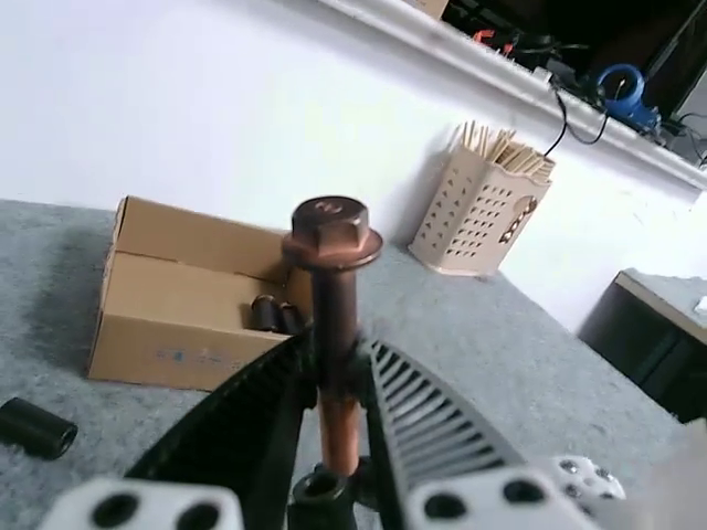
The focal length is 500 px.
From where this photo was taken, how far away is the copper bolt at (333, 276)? Close to 102 millimeters.
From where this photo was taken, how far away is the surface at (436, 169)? Close to 659 millimeters.
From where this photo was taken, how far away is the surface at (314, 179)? Close to 566 millimeters.
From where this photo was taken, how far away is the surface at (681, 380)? Close to 1106 millimeters.
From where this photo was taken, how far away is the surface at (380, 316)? Close to 495 millimeters.
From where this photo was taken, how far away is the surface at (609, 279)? Close to 1036 millimeters.
